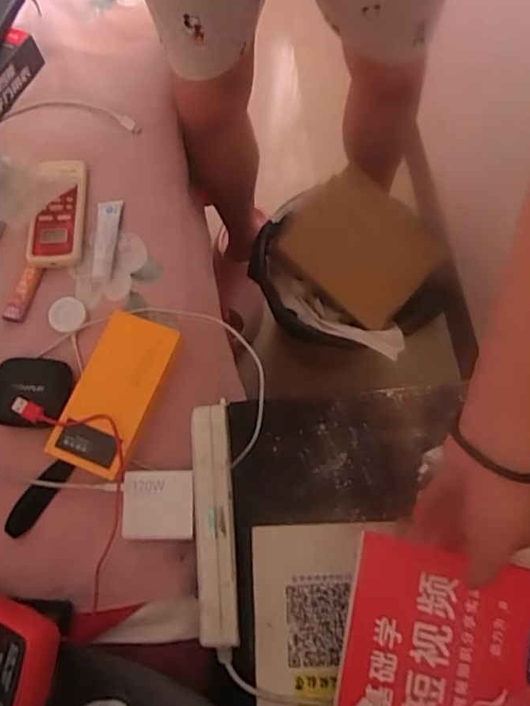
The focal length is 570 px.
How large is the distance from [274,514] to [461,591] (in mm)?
161

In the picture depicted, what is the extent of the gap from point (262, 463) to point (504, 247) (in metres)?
0.504

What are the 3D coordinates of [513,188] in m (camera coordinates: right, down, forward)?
(0.347, -0.232, 0.801)

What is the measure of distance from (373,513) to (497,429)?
0.221 meters

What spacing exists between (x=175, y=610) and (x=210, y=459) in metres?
0.136

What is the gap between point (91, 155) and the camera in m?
0.623

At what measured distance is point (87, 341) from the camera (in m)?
0.561

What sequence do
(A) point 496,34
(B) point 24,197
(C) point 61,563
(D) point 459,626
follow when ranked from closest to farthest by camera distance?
(D) point 459,626, (C) point 61,563, (B) point 24,197, (A) point 496,34

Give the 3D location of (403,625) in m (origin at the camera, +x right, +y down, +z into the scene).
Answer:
(0.103, 0.203, 0.454)

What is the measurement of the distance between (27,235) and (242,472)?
1.058ft

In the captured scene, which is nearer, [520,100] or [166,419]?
[166,419]

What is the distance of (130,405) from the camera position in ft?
1.688

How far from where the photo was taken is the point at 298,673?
1.607ft

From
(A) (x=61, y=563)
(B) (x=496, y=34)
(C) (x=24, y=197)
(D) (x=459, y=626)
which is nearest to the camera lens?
(D) (x=459, y=626)

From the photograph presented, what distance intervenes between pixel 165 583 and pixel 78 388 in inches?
7.41

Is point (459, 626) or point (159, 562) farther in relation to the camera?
point (159, 562)

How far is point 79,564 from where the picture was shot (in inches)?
19.56

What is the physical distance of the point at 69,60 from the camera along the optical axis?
681mm

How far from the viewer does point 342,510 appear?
0.534 m

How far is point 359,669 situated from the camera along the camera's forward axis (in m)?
0.452

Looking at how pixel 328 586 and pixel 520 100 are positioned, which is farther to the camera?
pixel 520 100

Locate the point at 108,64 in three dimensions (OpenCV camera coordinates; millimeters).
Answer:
(-194, -357, 674)

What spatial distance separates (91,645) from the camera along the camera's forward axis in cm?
50.3
